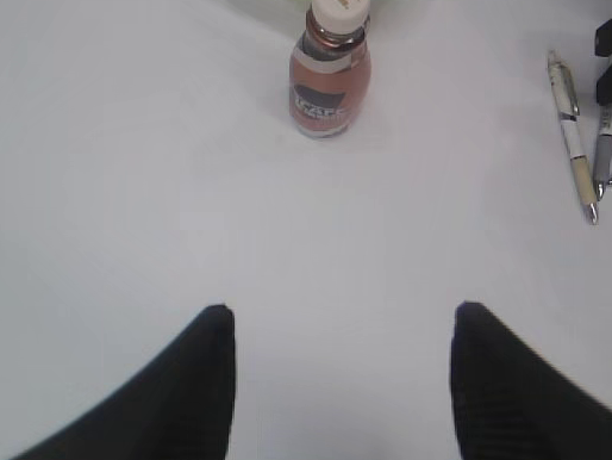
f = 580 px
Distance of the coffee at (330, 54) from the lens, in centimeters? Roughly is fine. 35 centimetres.
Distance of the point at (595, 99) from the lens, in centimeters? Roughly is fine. 47 centimetres.
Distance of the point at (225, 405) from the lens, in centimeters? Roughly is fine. 11 centimetres.
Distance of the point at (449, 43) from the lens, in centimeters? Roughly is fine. 49 centimetres.
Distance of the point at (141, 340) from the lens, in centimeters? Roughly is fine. 44 centimetres.
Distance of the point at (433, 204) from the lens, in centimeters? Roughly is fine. 46 centimetres.
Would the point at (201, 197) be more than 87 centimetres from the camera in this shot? Nope.
